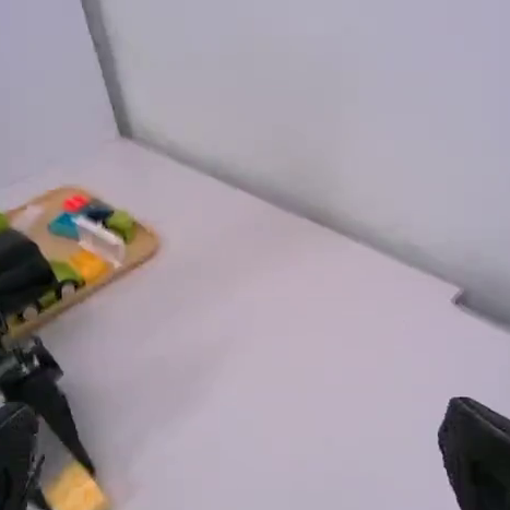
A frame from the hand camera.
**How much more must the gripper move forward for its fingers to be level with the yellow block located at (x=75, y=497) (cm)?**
14.0 cm

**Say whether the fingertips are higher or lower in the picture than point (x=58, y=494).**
higher

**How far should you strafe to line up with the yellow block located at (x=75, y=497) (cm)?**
12.3 cm to the left

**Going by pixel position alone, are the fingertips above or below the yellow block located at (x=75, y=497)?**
above

